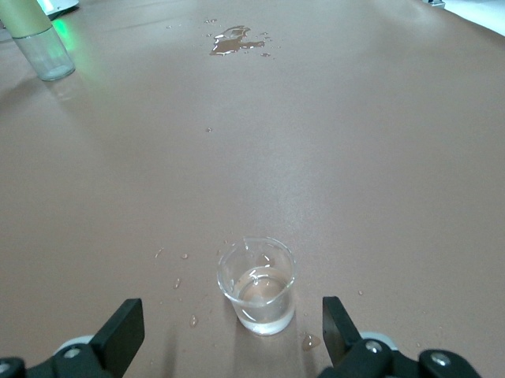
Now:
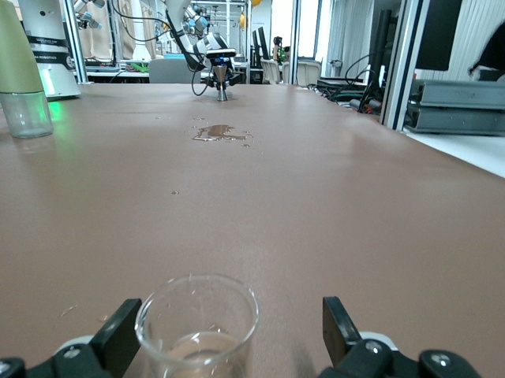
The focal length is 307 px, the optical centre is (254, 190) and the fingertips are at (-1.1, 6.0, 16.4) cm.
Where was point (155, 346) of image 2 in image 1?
[230, 285]
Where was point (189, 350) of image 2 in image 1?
[250, 280]
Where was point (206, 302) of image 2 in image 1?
[257, 252]
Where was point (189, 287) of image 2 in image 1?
[244, 245]
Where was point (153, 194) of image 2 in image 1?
[190, 134]
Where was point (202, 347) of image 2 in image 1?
[258, 276]
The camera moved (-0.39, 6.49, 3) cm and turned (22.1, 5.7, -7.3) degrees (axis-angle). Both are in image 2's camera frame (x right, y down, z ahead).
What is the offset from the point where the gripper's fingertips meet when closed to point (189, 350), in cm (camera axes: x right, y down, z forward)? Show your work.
Match in image 1: (250, 280)
Lens distortion: small
Without the rotation = (250, 280) rotated by (-22.1, -5.7, 7.3) degrees = (192, 431)
Shift in y = 431 - 350 = 81 px
Pixels from centre = 431 - 190 = 241 px
Depth = (focal length × move down - pixels from centre × move ahead) / shift = (307 × 6.49 - 241 × 3) / 81 = (1992.43 - 723) / 81 = 1269.43 / 81 = 15.7 cm
Right of the camera = (x - centre x) × depth / focal length = (189 - 254) × 15.7 / 307 = -3.3 cm
Down from the camera = (y - centre y) × depth / focal length = (350 - 190) × 15.7 / 307 = 8.2 cm
Offset = (right, down, depth) - fingertips = (-3.3, 8.2, 15.7) - (-1.1, 6.0, 16.4) = (-2.2, 2.2, -0.7) cm
Would the fingertips close on that exact spot? no
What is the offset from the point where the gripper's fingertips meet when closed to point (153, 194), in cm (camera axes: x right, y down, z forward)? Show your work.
Match in image 1: (190, 134)
Lens distortion: small
Without the rotation = (190, 134) rotated by (-22.1, -5.7, 7.3) degrees = (157, 244)
Shift in y = 244 - 194 = 50 px
Pixels from centre = 244 - 190 = 54 px
Depth = (focal length × move down - pixels from centre × move ahead) / shift = (307 × 6.49 - 54 × 3) / 50 = (1992.43 - 162) / 50 = 1830.43 / 50 = 36.6 cm
Right of the camera = (x - centre x) × depth / focal length = (153 - 254) × 36.6 / 307 = -12.0 cm
Down from the camera = (y - centre y) × depth / focal length = (194 - 190) × 36.6 / 307 = 0.5 cm
Offset = (right, down, depth) - fingertips = (-12.0, 0.5, 36.6) - (-1.1, 6.0, 16.4) = (-10.9, -5.5, 20.2) cm
Would the fingertips close on that exact spot? no
